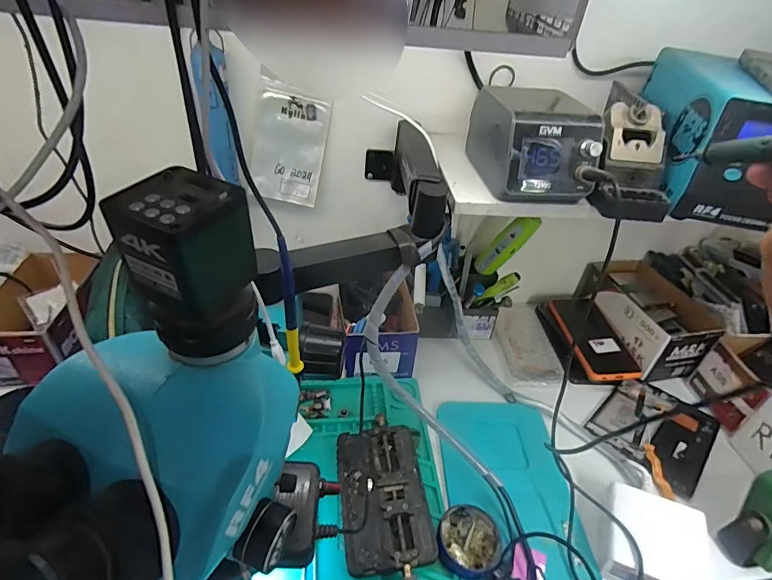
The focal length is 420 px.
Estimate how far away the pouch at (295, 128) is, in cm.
54.5
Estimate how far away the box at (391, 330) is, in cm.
61.7
